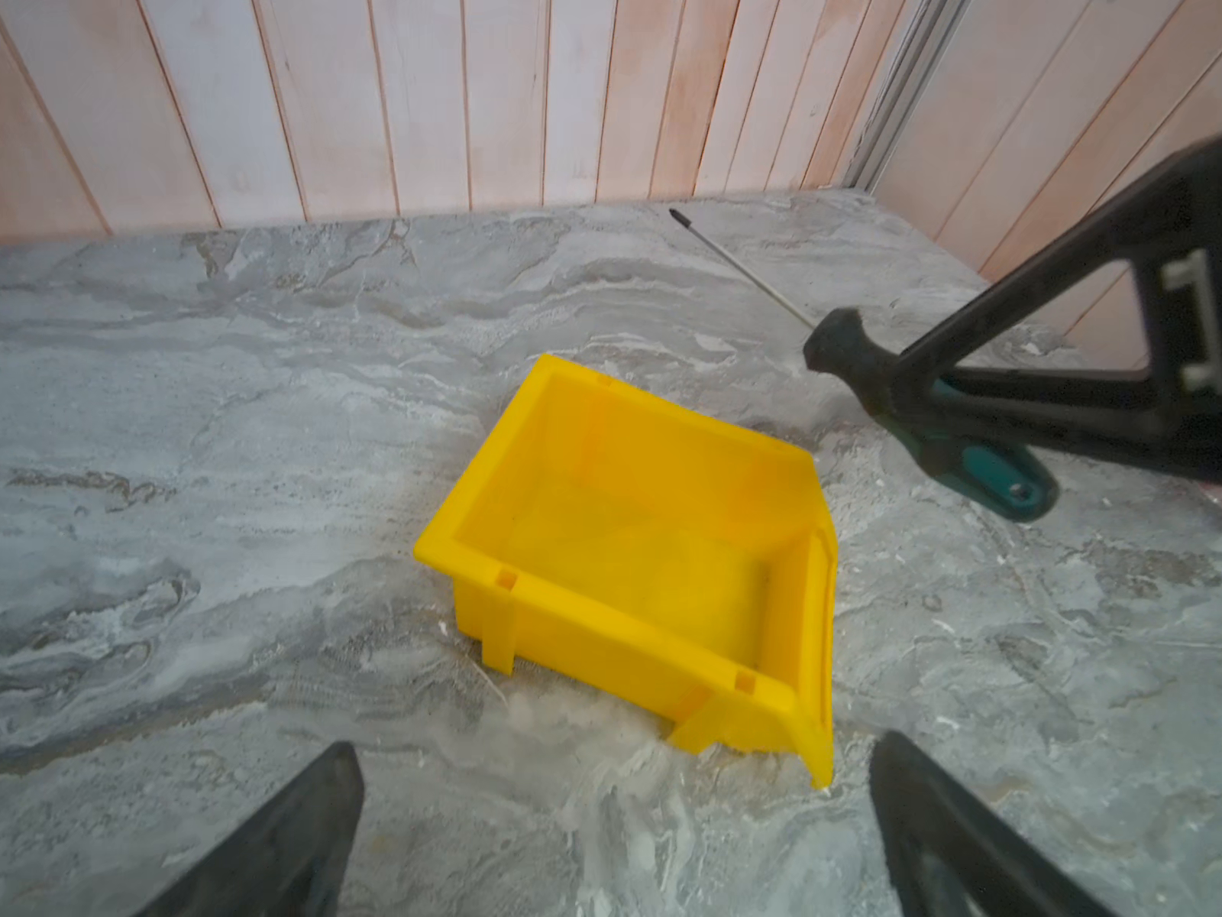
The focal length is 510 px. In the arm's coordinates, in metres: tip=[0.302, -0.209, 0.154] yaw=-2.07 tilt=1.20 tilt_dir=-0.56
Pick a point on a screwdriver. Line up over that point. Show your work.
Screwdriver: pixel (999, 475)
Where the gripper would land: (552, 872)
Error right in the image ≈ 0.119 m
Error up in the image ≈ 0.077 m
Image right, in the arm's axes = (cos(yaw), sin(yaw)) = (cos(-2.07), sin(-2.07)) = (-0.479, -0.878)
Image up, in the arm's axes = (-sin(yaw), cos(yaw)) = (0.878, -0.479)
Move = error right × image right + error up × image up = 0.119 × (-0.479, -0.878) + 0.077 × (0.878, -0.479) = (0.011, -0.141) m
New position = tip + move = (0.302, -0.209) + (0.011, -0.141) = (0.313, -0.350) m
Distance to move = √(0.011² + (-0.141)²) = 0.141 m
Lined up to begin with (within 0.02 m)? 0.141 ≥ 0.02, so no
